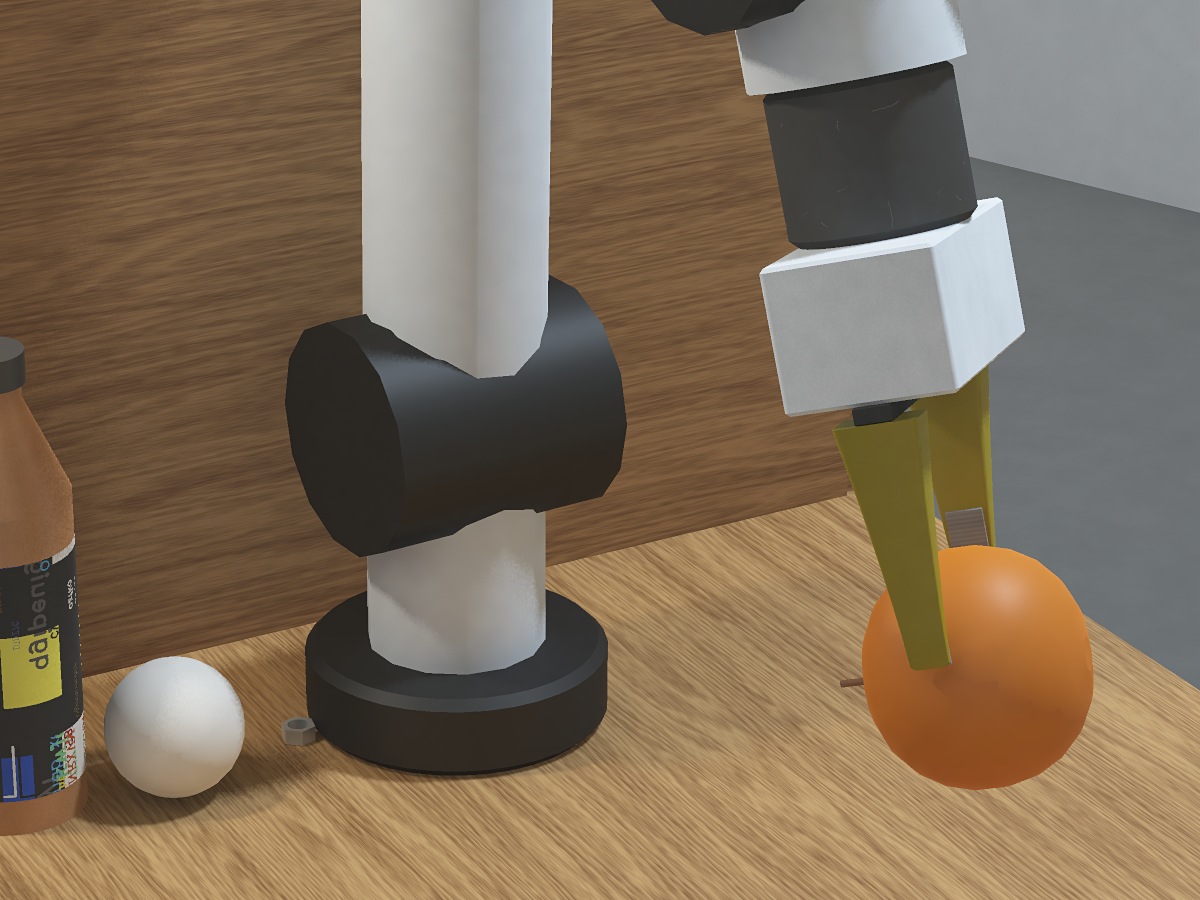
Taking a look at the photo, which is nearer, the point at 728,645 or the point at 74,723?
the point at 74,723

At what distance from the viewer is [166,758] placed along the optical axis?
1492 mm

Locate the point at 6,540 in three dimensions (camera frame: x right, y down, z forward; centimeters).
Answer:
(-22.8, 3.5, 144.4)

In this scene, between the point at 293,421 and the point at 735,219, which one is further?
the point at 735,219

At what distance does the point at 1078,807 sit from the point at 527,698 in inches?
8.96

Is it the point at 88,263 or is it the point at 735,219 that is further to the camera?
the point at 735,219

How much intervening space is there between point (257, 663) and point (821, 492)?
31.2 centimetres

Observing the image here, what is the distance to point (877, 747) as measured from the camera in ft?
5.144

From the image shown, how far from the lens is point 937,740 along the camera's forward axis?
1.249m

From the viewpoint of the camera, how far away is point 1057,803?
1524mm

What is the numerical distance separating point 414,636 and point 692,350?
252 mm

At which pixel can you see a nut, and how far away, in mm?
(298, 731), 1563 mm

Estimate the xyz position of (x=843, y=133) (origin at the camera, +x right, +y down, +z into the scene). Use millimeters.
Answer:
(79, -103, 1225)

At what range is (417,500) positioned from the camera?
1.490m

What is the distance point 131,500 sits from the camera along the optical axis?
1605 millimetres

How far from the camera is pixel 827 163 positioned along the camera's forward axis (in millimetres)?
1229

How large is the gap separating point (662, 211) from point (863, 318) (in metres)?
0.499

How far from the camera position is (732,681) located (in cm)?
162.4
